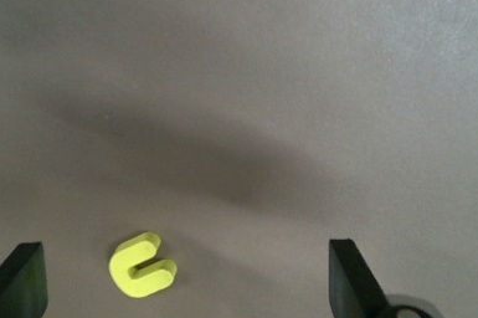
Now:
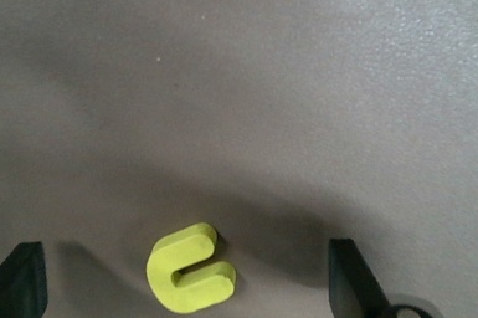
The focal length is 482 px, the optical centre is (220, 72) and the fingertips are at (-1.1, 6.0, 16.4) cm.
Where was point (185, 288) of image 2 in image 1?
[139, 279]
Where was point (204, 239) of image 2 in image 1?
[148, 244]
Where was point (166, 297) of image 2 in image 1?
[125, 286]
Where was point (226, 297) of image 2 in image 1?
[168, 284]
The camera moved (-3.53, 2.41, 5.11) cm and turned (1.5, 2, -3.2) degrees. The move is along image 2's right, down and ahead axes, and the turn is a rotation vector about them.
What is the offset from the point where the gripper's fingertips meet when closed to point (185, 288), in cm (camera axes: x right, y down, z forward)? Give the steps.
Match in image 1: (139, 279)
Lens distortion: small
Corrected for the turn = (139, 279) rotated by (-1.5, -2, 3.2) degrees = (109, 290)
Shift in x = 109 - 185 = -76 px
Pixels from centre = 109 - 220 = -111 px
Depth = (focal length * move right - pixels from centre * move ahead) / shift = (482 * (-3.53) - (-111) * 5.11) / (-76) = (-1701.46 - (-567.21)) / (-76) = -1134.25 / (-76) = 14.9 cm
Right of the camera = (x - centre x) * depth / focal length = (185 - 220) * 14.9 / 482 = -1.1 cm
Down from the camera = (y - centre y) * depth / focal length = (288 - 72) * 14.9 / 482 = 6.7 cm
Offset = (right, down, depth) - fingertips = (-1.1, 6.7, 14.9) - (-1.1, 6.0, 16.4) = (0.0, 0.7, -1.5) cm
Between the fingers? yes
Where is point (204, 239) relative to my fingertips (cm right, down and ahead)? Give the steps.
Match in image 1: (148, 244)
Lens distortion: small
Corrected for the turn = (148, 244) rotated by (-1.5, -2, 3.2) degrees = (120, 255)
Shift in x = 120 - 204 = -84 px
Pixels from centre = 120 - 220 = -100 px
Depth = (focal length * move right - pixels from centre * move ahead) / shift = (482 * (-3.53) - (-100) * 5.11) / (-84) = (-1701.46 - (-511)) / (-84) = -1190.46 / (-84) = 14.2 cm
Right of the camera = (x - centre x) * depth / focal length = (204 - 220) * 14.2 / 482 = -0.5 cm
Down from the camera = (y - centre y) * depth / focal length = (239 - 72) * 14.2 / 482 = 4.9 cm
Offset = (right, down, depth) - fingertips = (-0.5, 4.9, 14.2) - (-1.1, 6.0, 16.4) = (0.6, -1.1, -2.2) cm
Between the fingers? maybe
